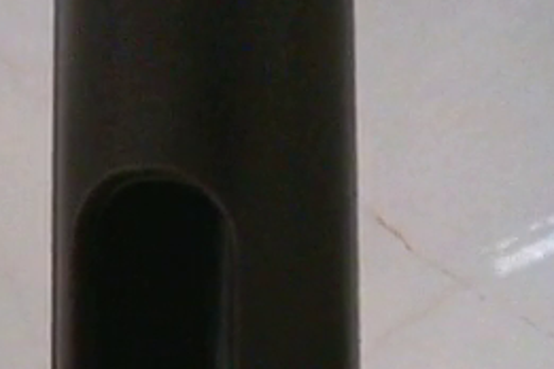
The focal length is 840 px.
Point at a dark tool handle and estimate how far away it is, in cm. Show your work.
Position in the image: (206, 353)
Opposite edges: (56, 288), (355, 288)
Size in pixels = 355 - 56 = 299 px
Actual size ≈ 2.0 cm
Distance = focal length · actual size / size in pixels = 840 · 2.0 / 299 = 5.6 cm
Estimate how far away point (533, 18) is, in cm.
17.7
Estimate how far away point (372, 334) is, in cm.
26.1
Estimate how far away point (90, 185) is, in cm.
5.4
